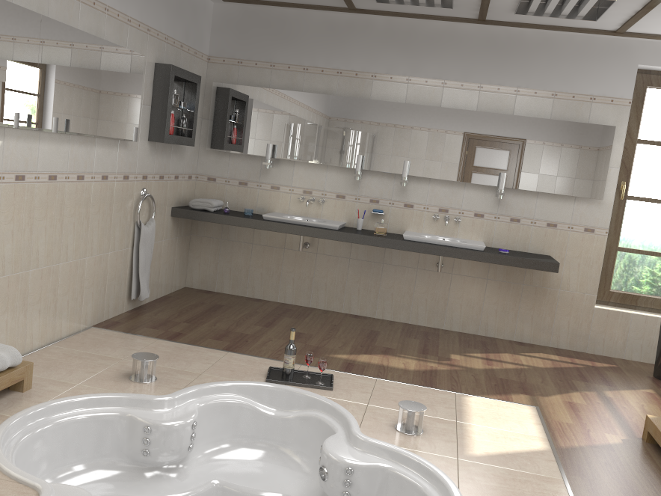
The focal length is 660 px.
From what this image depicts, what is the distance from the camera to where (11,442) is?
9.48 ft

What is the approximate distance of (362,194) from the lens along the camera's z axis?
5.86m

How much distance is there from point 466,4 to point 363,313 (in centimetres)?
271

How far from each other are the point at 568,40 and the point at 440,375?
2986 mm

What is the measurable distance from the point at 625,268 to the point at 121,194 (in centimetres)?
419

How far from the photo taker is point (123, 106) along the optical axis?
174 inches

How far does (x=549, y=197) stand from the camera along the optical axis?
5.59m

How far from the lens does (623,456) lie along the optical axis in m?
3.50

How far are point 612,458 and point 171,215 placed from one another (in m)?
3.83

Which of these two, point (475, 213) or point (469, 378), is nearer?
point (469, 378)

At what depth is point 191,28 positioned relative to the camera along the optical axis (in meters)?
5.51

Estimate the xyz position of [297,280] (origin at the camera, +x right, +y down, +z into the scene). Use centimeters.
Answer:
(-30, 29, 604)

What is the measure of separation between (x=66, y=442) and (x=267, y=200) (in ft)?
10.5

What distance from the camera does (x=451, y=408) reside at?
3.88 m

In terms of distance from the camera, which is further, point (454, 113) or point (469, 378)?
point (454, 113)

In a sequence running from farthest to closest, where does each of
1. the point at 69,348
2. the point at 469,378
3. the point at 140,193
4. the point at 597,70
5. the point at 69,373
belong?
the point at 597,70 > the point at 140,193 > the point at 469,378 > the point at 69,348 > the point at 69,373

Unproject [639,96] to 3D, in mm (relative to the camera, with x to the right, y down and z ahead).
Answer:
(2572, -1263, 5532)

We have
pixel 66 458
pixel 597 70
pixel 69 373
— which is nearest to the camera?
pixel 66 458

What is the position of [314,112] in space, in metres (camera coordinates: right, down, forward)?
(-0.14, -1.18, 5.77)

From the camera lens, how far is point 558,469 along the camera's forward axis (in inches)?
127

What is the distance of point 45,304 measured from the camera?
13.2ft

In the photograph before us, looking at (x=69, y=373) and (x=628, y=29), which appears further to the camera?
(x=628, y=29)

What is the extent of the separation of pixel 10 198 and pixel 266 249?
2.79m
